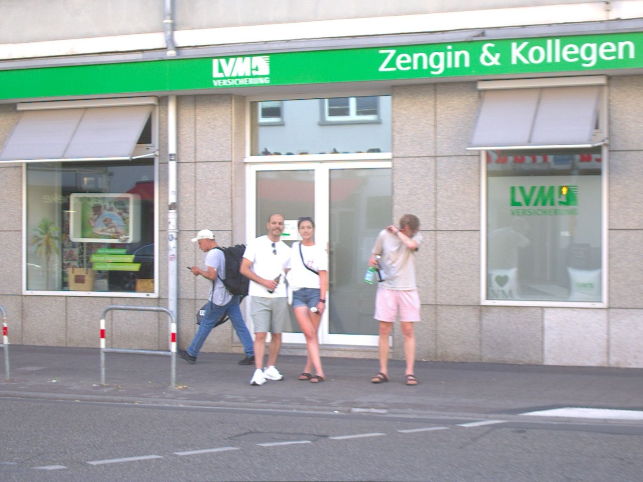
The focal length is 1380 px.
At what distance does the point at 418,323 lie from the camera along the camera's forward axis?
561 inches

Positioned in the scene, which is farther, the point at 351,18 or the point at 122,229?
the point at 122,229

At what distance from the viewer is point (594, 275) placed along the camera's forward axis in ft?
50.8

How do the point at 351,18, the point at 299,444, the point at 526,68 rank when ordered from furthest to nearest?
the point at 351,18 > the point at 526,68 > the point at 299,444

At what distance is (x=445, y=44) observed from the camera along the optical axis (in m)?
16.2

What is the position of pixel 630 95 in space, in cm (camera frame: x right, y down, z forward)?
(342, -160, 1531)

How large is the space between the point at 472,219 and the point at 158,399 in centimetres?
442

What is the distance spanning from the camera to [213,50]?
17.6 m

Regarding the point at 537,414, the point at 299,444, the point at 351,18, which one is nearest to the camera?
the point at 299,444

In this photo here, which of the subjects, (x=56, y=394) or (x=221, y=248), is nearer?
(x=56, y=394)

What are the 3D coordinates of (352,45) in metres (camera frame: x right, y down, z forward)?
(0.38, -2.35, 16.71)

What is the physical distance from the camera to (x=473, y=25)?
16049 mm

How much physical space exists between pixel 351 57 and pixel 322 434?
20.2 ft

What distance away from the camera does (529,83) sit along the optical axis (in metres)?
15.3

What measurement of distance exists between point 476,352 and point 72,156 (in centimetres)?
587

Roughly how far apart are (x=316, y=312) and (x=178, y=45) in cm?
477

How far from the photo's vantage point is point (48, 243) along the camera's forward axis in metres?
18.9

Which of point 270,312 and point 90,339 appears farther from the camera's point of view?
point 90,339

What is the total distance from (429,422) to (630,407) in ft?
7.29

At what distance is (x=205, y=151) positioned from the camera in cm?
1757

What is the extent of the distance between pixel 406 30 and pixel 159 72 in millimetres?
3234

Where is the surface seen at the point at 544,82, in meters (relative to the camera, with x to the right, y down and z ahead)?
(2.46, -1.74, 15.23)

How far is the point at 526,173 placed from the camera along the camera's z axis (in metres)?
17.1
